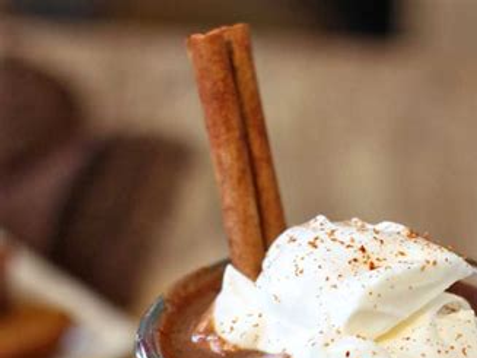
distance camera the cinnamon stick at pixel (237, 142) It's 52 cm away.
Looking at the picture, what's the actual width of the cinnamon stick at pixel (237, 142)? Roughly 1 cm.
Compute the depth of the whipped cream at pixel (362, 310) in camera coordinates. It's roughly 48 cm from the lens.
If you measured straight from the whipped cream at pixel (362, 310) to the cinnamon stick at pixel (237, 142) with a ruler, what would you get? About 6 cm.
